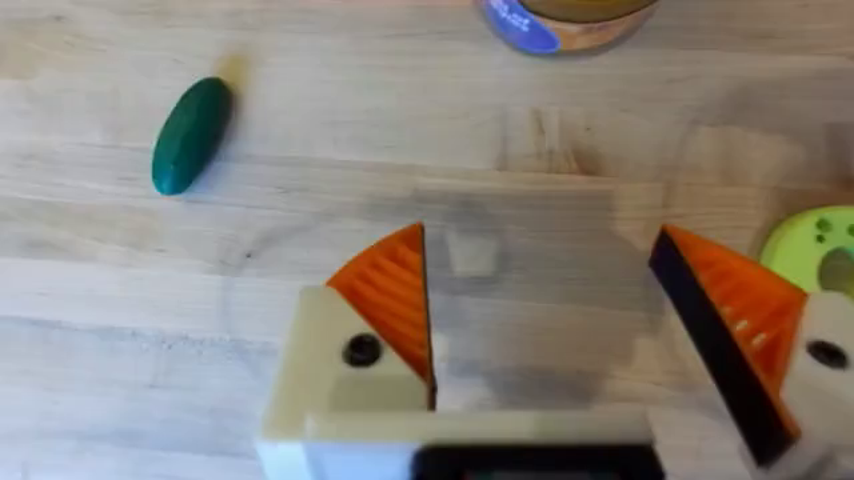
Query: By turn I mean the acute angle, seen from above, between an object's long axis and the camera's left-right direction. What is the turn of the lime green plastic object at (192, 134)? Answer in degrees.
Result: ~67°
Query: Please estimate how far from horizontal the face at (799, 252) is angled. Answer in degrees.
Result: ~12°
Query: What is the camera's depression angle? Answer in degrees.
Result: ~81°
